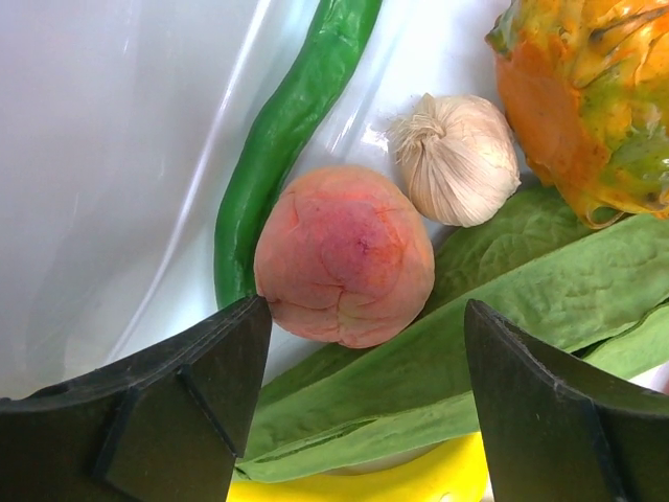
From where the camera stands, is the point at (15, 90) or the point at (652, 48) closer? Return JSON.

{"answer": "point at (652, 48)"}

How far is the point at (1, 470) from where the picture was taken, in m? Round it. Return JSON.

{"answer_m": 0.05}

Estimate the distance between the camera and the point at (61, 242). (in m) Round it. Return JSON.

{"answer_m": 0.20}

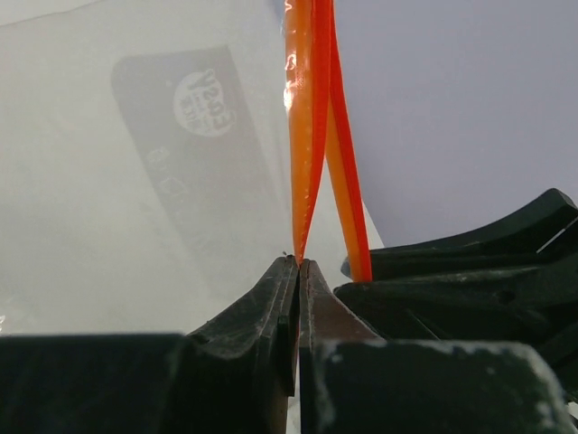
From where the camera stands, is the point at (229, 41) or the point at (574, 303) closer? Return JSON.

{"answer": "point at (574, 303)"}

How far is the point at (484, 260) from where the picture was taken, in m? Round it. Return JSON.

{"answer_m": 0.19}

Estimate the distance between the camera and the point at (155, 170). (in m) Round it. Return JSON.

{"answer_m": 0.42}

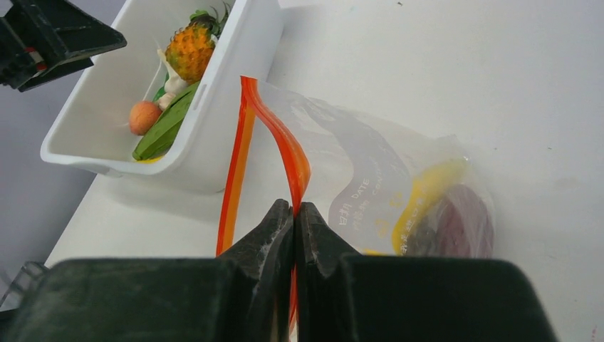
From where the camera stands, is the point at (35, 65) or the point at (211, 45) closer? Return JSON.

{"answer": "point at (35, 65)"}

How far is the point at (157, 235) from where the picture was taken, in m? Round it. Return JSON.

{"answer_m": 0.51}

Estimate the distance between the camera and the point at (159, 15). (in m) Round it. Return JSON.

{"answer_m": 0.64}

